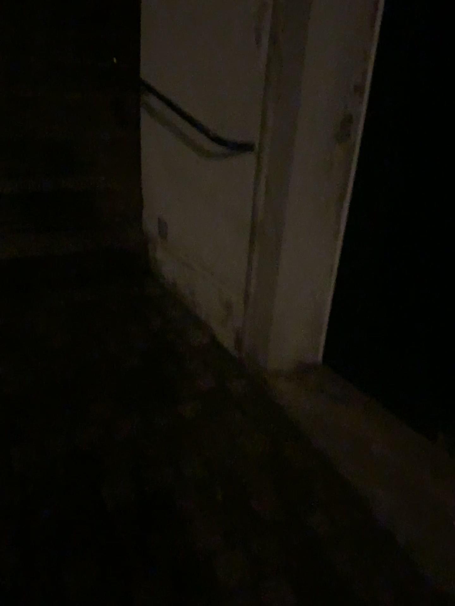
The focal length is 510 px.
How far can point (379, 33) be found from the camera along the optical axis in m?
1.37

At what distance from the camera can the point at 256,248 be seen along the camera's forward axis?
5.47 feet

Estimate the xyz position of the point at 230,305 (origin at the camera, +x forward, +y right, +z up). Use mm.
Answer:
(1870, 12, -33)

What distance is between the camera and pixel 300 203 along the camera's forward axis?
1481 millimetres

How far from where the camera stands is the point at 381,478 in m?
1.36

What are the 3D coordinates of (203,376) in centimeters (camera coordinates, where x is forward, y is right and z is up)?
(184, -8, -29)

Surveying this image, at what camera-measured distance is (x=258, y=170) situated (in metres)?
1.58

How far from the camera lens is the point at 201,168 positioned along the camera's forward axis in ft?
6.23

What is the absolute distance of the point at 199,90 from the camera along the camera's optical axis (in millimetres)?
1825

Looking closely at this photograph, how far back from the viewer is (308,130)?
4.57 ft

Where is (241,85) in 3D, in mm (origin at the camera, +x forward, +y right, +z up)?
(1595, 47, 663)

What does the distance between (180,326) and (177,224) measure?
0.43 meters

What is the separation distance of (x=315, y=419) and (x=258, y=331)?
1.13 ft

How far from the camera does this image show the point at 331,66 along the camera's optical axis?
135 cm
